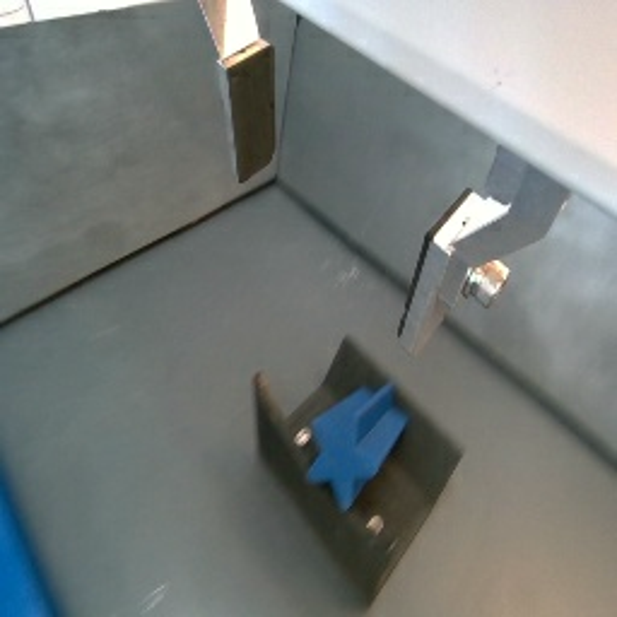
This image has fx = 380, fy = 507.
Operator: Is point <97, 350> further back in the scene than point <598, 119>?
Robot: Yes.
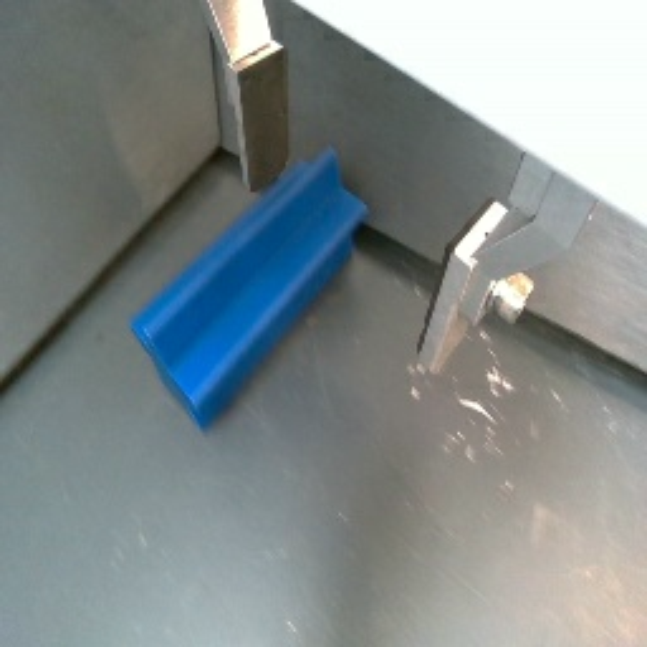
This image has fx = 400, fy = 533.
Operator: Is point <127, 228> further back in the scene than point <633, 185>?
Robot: Yes.
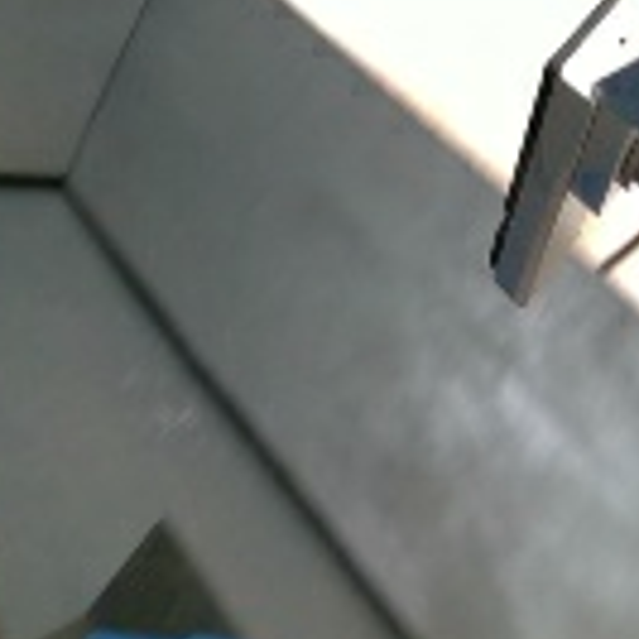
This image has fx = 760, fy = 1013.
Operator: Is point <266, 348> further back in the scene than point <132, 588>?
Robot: Yes.
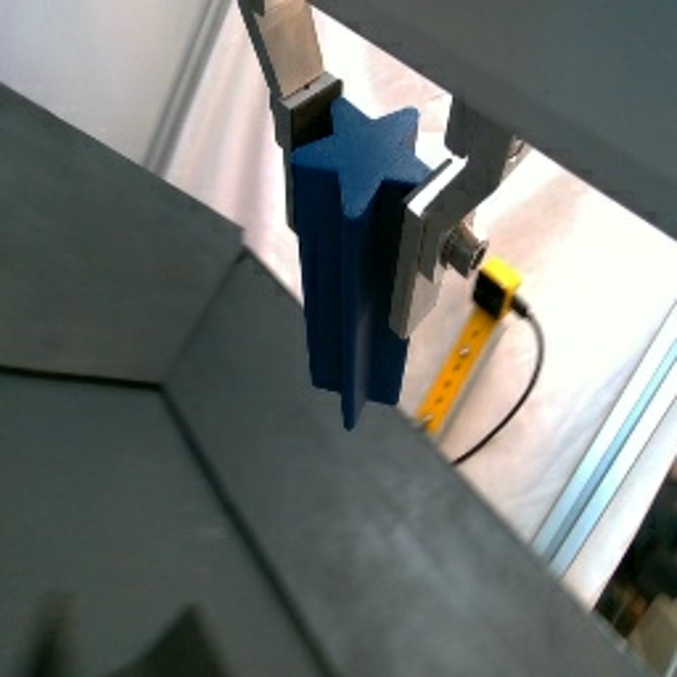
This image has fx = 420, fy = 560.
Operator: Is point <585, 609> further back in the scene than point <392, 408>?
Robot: No.
